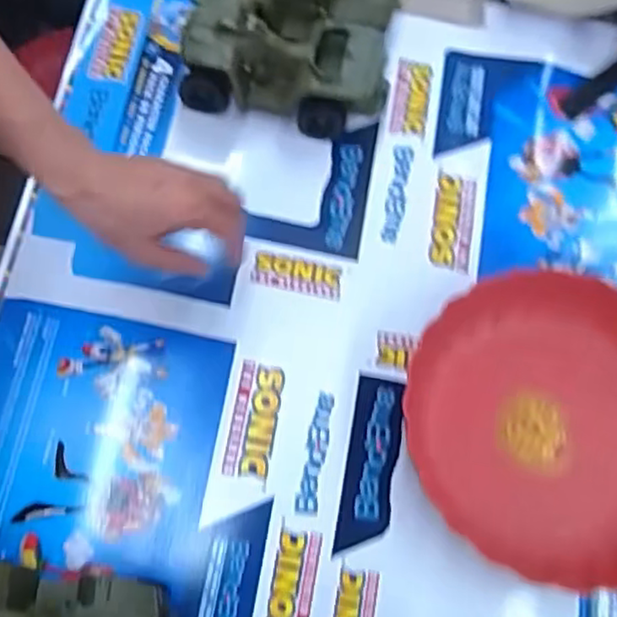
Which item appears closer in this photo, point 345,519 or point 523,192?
point 345,519

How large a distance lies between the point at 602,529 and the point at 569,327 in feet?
0.531

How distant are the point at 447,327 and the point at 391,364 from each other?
5.4 cm

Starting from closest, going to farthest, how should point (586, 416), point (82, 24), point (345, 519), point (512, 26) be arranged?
point (345, 519) → point (586, 416) → point (82, 24) → point (512, 26)

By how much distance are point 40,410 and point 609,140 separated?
0.584 meters

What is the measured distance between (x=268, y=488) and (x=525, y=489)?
0.201m

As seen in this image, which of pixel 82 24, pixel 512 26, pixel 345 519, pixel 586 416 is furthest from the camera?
pixel 512 26

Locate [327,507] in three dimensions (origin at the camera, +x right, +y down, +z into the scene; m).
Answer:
(0.014, 0.158, 0.519)

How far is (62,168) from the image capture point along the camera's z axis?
397 mm

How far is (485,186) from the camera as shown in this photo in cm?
66.7

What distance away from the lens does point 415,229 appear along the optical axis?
0.630 meters

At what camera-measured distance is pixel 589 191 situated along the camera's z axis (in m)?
0.677

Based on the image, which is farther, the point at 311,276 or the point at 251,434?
the point at 311,276

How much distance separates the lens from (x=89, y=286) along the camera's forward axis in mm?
561

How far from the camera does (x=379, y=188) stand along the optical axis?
0.641 m

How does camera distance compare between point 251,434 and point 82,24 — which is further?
point 82,24

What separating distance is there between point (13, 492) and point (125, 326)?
16.4cm

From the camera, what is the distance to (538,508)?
532 mm

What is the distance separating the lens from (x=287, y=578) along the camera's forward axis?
493mm

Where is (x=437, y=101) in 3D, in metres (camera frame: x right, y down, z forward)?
(0.119, -0.196, 0.693)

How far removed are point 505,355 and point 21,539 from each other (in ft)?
1.373

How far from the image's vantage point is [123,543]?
0.488m

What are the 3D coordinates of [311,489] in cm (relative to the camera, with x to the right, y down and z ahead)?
(0.2, 14.4, 52.0)
